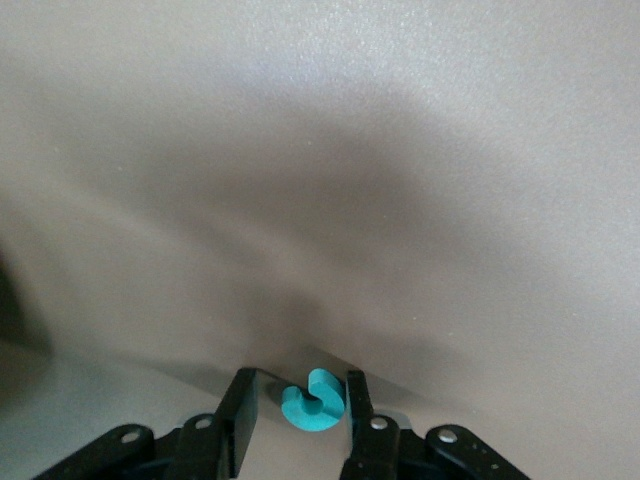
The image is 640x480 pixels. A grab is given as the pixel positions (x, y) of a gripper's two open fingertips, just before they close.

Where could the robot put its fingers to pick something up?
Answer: [[278, 368], [349, 427]]

